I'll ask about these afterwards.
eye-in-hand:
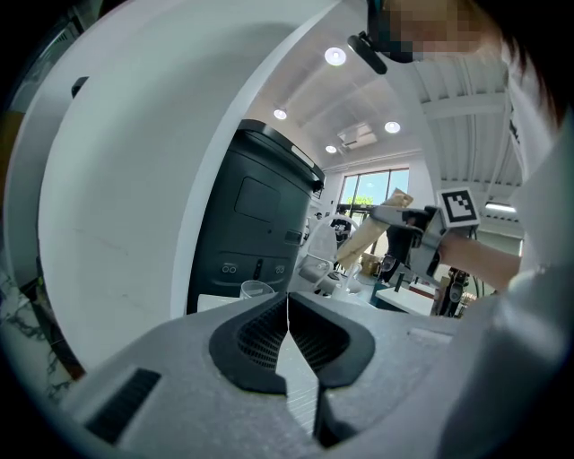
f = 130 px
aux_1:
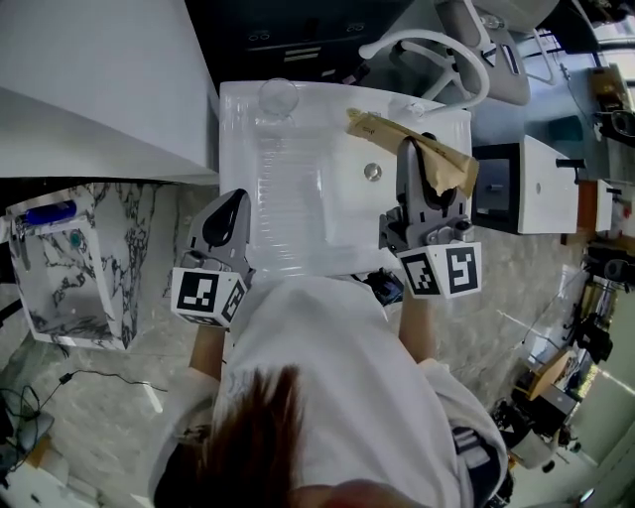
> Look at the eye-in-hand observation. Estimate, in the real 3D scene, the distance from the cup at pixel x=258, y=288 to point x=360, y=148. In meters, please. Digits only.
6.62
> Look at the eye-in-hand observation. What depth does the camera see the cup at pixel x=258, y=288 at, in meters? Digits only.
0.33
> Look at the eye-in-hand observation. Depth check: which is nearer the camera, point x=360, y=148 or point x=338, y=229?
point x=338, y=229
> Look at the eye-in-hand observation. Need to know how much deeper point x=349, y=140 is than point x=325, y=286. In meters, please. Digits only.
3.30
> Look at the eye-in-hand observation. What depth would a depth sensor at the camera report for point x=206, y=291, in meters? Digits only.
0.40
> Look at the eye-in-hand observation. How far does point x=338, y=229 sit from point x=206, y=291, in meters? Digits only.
3.01
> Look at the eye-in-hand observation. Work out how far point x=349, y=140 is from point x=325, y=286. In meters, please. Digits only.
5.39
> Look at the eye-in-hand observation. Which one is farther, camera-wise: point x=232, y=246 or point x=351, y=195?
point x=351, y=195
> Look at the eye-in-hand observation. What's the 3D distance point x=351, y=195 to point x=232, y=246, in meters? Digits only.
6.49
